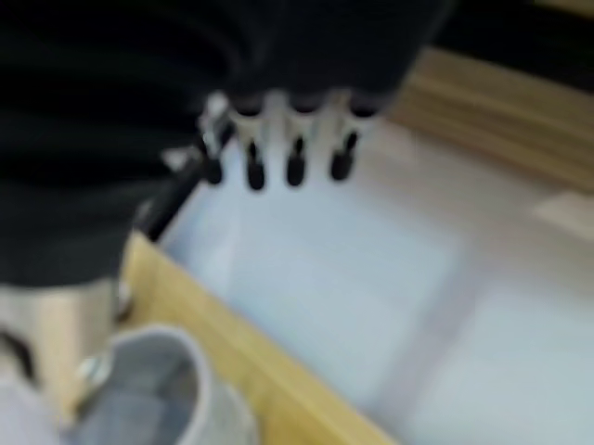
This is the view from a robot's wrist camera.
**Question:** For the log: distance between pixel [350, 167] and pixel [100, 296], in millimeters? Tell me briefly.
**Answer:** The 3D distance between pixel [350, 167] and pixel [100, 296] comes to 124 millimetres.

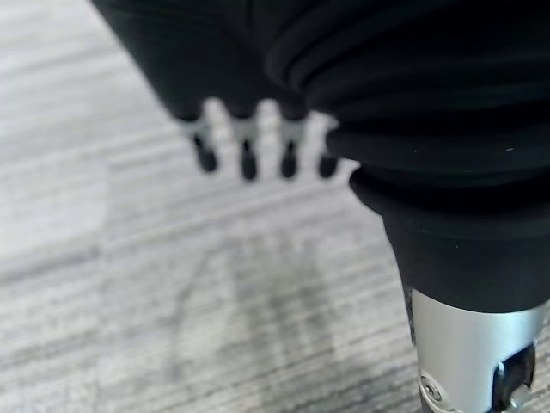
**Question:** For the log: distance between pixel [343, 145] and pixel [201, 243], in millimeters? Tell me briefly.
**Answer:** The 3D distance between pixel [343, 145] and pixel [201, 243] comes to 208 millimetres.

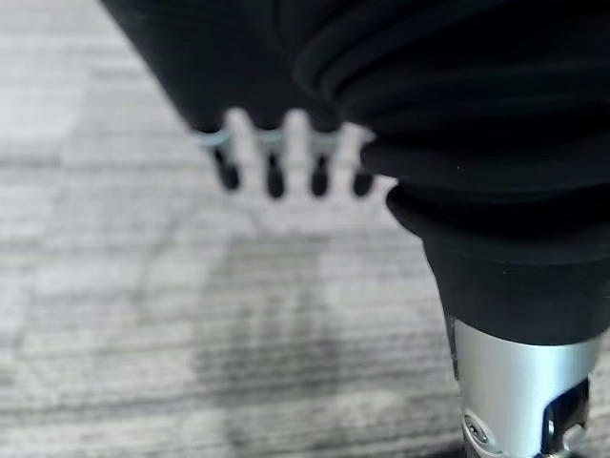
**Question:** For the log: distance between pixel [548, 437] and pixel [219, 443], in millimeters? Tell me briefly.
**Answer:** The 3D distance between pixel [548, 437] and pixel [219, 443] comes to 188 millimetres.

